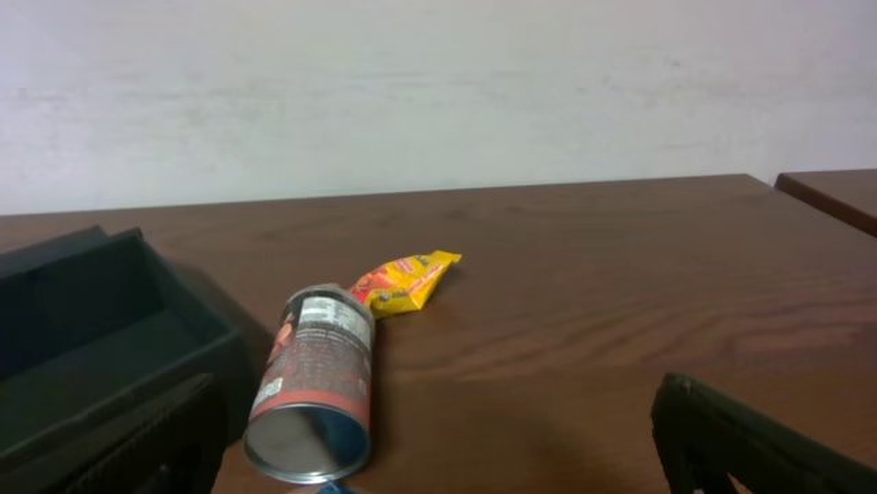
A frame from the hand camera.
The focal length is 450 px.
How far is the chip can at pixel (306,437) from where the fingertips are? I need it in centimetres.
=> 16.6 centimetres
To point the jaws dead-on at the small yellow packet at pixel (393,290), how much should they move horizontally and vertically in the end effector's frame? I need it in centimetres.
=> left: 3.6 centimetres / down: 11.8 centimetres
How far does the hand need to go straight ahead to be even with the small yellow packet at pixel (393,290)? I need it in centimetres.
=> 25.2 centimetres
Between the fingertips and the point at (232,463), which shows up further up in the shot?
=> the fingertips
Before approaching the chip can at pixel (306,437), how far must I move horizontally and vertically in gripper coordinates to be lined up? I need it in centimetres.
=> left: 6.8 centimetres / down: 11.7 centimetres
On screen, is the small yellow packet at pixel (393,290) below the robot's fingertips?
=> no
